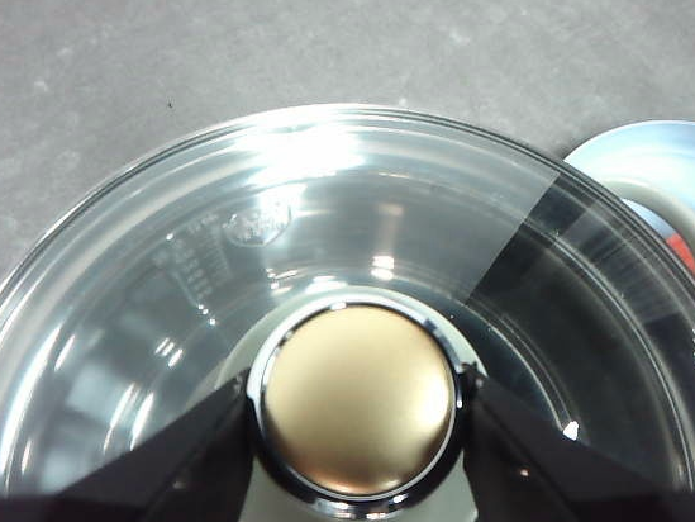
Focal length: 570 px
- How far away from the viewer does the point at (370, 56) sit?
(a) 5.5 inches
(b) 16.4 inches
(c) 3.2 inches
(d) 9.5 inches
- (b) 16.4 inches
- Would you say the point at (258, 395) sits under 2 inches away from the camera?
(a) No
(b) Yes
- (a) No
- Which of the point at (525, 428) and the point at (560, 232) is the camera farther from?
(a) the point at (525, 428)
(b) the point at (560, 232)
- (b) the point at (560, 232)
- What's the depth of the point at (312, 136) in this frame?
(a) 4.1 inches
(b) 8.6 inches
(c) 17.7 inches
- (b) 8.6 inches
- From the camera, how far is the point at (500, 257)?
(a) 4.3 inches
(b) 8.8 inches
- (b) 8.8 inches
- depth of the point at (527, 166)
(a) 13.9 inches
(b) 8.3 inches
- (b) 8.3 inches
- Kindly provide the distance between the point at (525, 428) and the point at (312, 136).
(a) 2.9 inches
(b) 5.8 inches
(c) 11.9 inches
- (b) 5.8 inches
